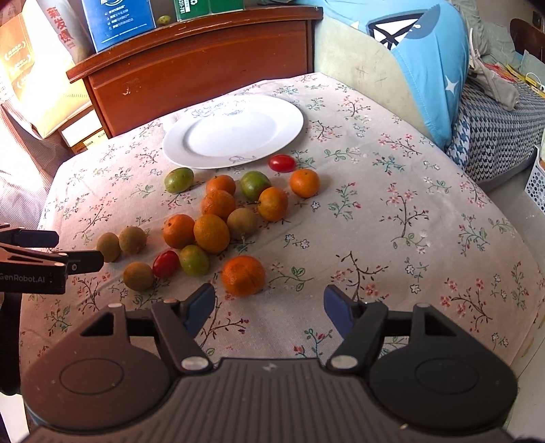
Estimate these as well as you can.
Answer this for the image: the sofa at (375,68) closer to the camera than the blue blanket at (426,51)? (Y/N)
N
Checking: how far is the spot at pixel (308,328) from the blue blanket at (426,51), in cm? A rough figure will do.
approx. 35 cm
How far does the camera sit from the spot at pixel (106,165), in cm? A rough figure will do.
approx. 34 cm
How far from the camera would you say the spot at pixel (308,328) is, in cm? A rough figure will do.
approx. 18 cm
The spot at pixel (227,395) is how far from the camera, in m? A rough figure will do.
approx. 0.05 m
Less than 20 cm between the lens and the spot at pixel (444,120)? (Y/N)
N
